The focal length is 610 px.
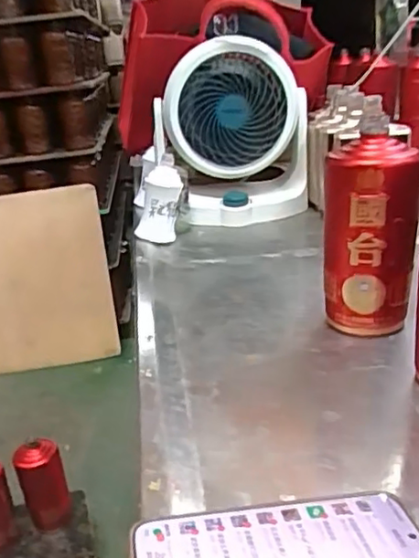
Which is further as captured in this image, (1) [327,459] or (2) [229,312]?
(2) [229,312]

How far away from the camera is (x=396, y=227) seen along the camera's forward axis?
538mm

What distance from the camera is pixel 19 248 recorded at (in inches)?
71.25

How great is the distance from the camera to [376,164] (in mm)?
524

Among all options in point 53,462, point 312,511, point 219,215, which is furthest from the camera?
point 53,462

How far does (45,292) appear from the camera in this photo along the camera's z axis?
1872 mm

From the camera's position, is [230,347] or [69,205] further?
[69,205]

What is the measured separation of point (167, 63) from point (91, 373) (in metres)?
1.163

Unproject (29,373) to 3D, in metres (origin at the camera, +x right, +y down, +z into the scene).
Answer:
(-0.578, 0.303, 1.918)

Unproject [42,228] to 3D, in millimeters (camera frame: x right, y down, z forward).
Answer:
(-489, -147, 1767)

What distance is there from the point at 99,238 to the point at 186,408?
53.09 inches

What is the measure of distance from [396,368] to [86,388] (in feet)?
4.649

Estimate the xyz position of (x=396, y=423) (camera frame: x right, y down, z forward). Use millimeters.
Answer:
(136, 105, 445)

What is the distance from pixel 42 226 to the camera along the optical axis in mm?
1767

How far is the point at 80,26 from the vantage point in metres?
1.765

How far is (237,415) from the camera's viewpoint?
462 millimetres

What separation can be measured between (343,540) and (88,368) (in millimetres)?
1657

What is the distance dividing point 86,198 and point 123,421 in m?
0.641

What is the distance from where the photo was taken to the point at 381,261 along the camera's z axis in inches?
21.61

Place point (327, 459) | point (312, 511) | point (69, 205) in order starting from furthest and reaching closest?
point (69, 205) → point (327, 459) → point (312, 511)

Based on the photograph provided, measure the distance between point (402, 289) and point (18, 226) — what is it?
1431 millimetres

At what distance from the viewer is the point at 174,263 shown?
807 millimetres

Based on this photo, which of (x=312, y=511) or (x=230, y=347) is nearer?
(x=312, y=511)
